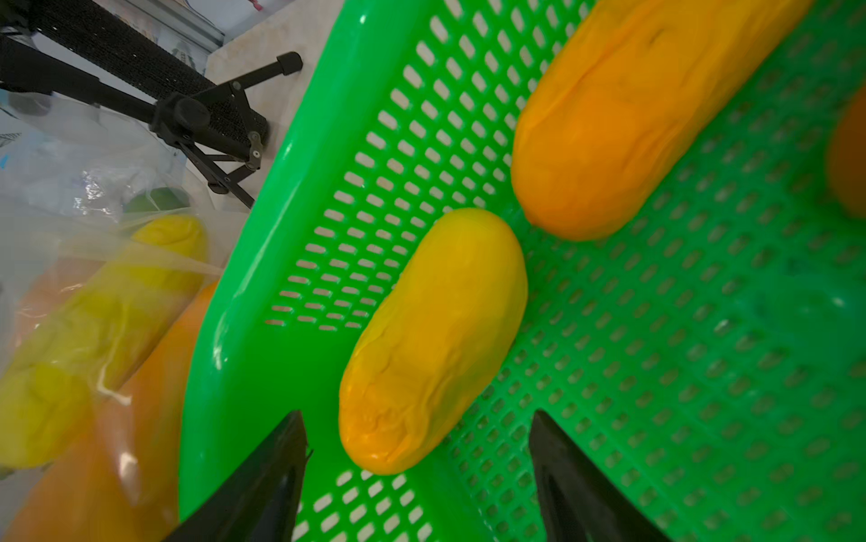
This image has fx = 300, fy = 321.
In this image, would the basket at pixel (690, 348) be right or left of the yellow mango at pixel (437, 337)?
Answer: right
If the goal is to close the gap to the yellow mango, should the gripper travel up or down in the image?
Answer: up
